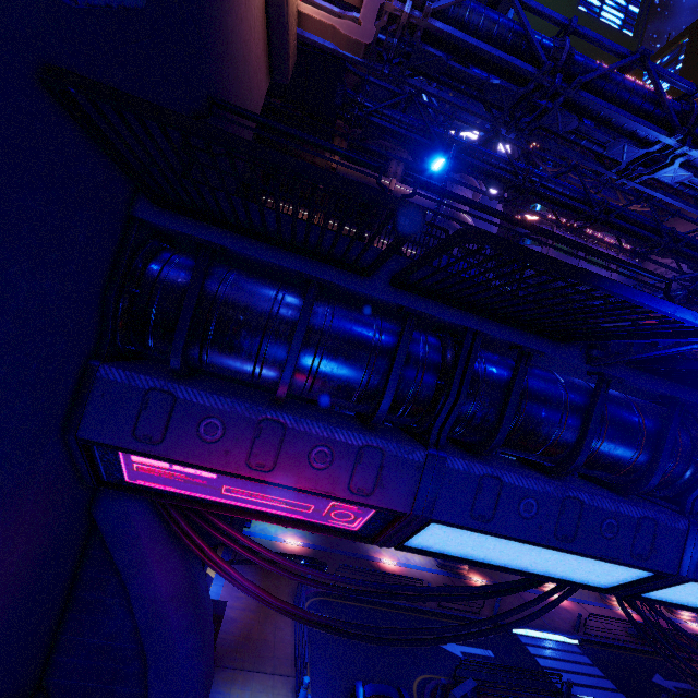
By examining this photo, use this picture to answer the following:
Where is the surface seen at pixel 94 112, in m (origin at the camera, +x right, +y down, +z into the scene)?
(-2.43, -2.26, 3.34)

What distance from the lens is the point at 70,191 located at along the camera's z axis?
131 inches

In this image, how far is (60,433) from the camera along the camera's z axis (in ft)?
14.3

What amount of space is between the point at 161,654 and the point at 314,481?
454 cm

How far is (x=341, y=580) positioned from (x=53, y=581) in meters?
4.57

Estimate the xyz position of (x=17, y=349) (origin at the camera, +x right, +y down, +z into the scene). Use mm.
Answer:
(-3110, 5, 3279)

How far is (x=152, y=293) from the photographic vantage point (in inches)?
187

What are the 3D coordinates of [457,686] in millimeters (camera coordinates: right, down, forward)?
(4083, 12702, 13133)

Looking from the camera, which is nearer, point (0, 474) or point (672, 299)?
point (0, 474)

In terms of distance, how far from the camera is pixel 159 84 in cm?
424

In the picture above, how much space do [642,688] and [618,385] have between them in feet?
72.2

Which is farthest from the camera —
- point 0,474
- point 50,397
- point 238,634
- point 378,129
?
point 378,129

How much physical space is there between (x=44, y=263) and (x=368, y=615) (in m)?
20.0

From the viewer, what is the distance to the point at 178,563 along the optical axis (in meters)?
6.39

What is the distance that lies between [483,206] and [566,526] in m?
5.27

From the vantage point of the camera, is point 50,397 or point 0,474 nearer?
point 0,474

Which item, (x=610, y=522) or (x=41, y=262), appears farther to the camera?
(x=610, y=522)

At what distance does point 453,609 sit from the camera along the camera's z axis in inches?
759

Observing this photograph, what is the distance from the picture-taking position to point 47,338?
11.9 ft

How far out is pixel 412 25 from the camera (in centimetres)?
1065

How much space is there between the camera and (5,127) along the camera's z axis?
8.32 feet

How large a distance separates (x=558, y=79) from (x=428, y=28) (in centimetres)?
426

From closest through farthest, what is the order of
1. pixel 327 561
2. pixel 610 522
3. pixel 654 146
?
1. pixel 610 522
2. pixel 654 146
3. pixel 327 561
